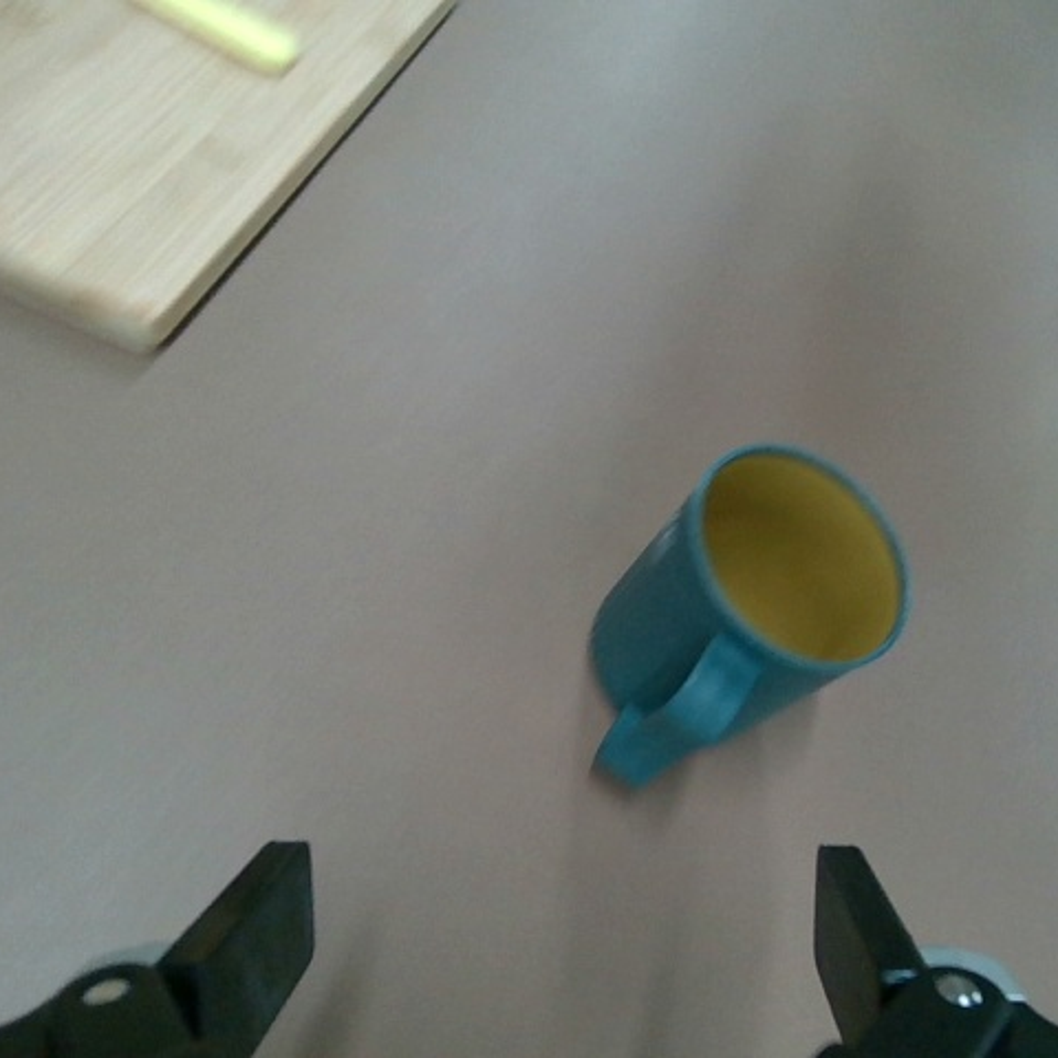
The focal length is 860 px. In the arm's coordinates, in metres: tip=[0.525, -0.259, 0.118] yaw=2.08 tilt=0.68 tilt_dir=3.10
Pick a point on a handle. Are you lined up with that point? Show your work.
Handle: at (644, 743)
Where the gripper would land if lowered vertically: (439, 907)
Error right in the image: about 0.054 m
Error up in the image: about 0.045 m
Image right, in the arm's axes = (cos(yaw), sin(yaw)) = (cos(2.08), sin(2.08)) = (-0.487, 0.873)
Image up, in the arm's axes = (-sin(yaw), cos(yaw)) = (-0.873, -0.487)
Move = error right * image right + error up * image up = 0.054 * (-0.487, 0.873) + 0.045 * (-0.873, -0.487) = (-0.066, 0.025) m
Target = tip + move = (0.525, -0.259) + (-0.066, 0.025) = (0.459, -0.234) m
Length of the move = sqrt((-0.066)^2 + 0.025^2) = 0.071 m
Lined up (within 0.02 m)? 0.071 >= 0.02, so no
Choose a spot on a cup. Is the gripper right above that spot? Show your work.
Cup: at (768, 594)
Where the gripper would land if lowered vertically: (439, 907)
Error right in the image: about 0.110 m
Error up in the image: about 0.108 m
Image right, in the arm's axes = (cos(yaw), sin(yaw)) = (cos(2.08), sin(2.08)) = (-0.487, 0.873)
Image up, in the arm's axes = (-sin(yaw), cos(yaw)) = (-0.873, -0.487)
Move = error right * image right + error up * image up = 0.110 * (-0.487, 0.873) + 0.108 * (-0.873, -0.487) = (-0.148, 0.043) m
Target = tip + move = (0.525, -0.259) + (-0.148, 0.043) = (0.377, -0.216) m
Length of the move = sqrt((-0.148)^2 + 0.043^2) = 0.154 m
Lined up (within 0.02 m)? 0.154 >= 0.02, so no
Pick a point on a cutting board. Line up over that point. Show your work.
Cutting board: at (111, 159)
Where the gripper would land if lowered vertically: (439, 907)
Error right in the image: about -0.149 m
Error up in the image: about 0.261 m
Image right, in the arm's axes = (cos(yaw), sin(yaw)) = (cos(2.08), sin(2.08)) = (-0.487, 0.873)
Image up, in the arm's axes = (-sin(yaw), cos(yaw)) = (-0.873, -0.487)
Move = error right * image right + error up * image up = -0.149 * (-0.487, 0.873) + 0.261 * (-0.873, -0.487) = (-0.155, -0.257) m
Target = tip + move = (0.525, -0.259) + (-0.155, -0.257) = (0.370, -0.516) m
Length of the move = sqrt((-0.155)^2 + (-0.257)^2) = 0.300 m
Lined up already (within 0.02 m)? 0.300 >= 0.02, so no
